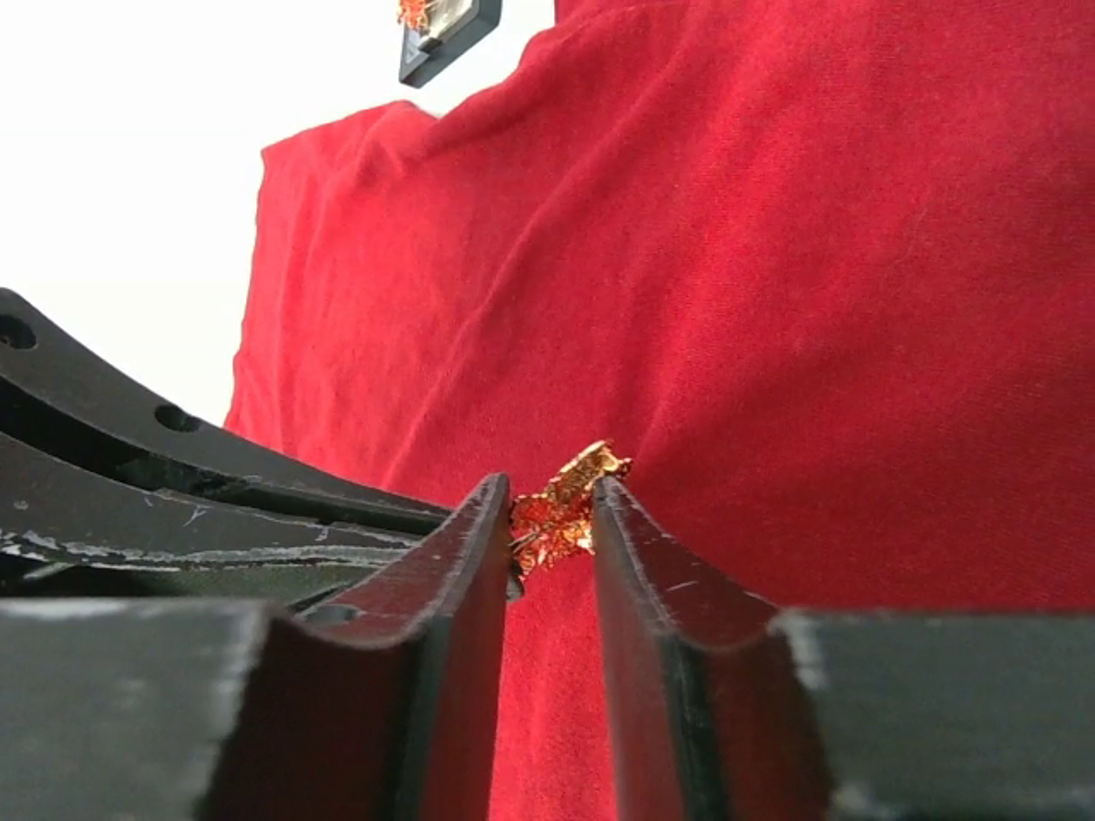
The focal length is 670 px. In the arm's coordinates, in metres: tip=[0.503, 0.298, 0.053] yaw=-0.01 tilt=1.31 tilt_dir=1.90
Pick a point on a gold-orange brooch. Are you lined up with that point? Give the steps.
Gold-orange brooch: at (567, 502)
Where the gripper would land, going straight down: (549, 490)
Error right in the image ≈ 0.005 m
Error up in the image ≈ -0.003 m
Image right, in the arm's axes = (cos(yaw), sin(yaw)) = (cos(-0.01), sin(-0.01)) = (1.000, -0.010)
Image up, in the arm's axes = (-sin(yaw), cos(yaw)) = (0.010, 1.000)
Move = error right · image right + error up · image up = 0.005 · (1.000, -0.010) + (-0.003) · (0.010, 1.000) = (0.005, -0.003) m
Target = tip + move = (0.503, 0.298) + (0.005, -0.003) = (0.508, 0.295) m
Length of the move = √(0.005² + (-0.003)²) = 0.006 m
Lined up (within 0.02 m)? 0.006 < 0.02, so yes
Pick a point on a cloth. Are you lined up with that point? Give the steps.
Cloth: at (823, 257)
Where the gripper would land, going straight down: (549, 490)
Error right in the image ≈ 0.059 m
Error up in the image ≈ 0.041 m
Image right, in the arm's axes = (cos(yaw), sin(yaw)) = (cos(-0.01), sin(-0.01)) = (1.000, -0.010)
Image up, in the arm's axes = (-sin(yaw), cos(yaw)) = (0.010, 1.000)
Move = error right · image right + error up · image up = 0.059 · (1.000, -0.010) + 0.041 · (0.010, 1.000) = (0.059, 0.040) m
Target = tip + move = (0.503, 0.298) + (0.059, 0.040) = (0.562, 0.338) m
Length of the move = √(0.059² + 0.040²) = 0.071 m
Lined up (within 0.02 m)? 0.071 ≥ 0.02, so no
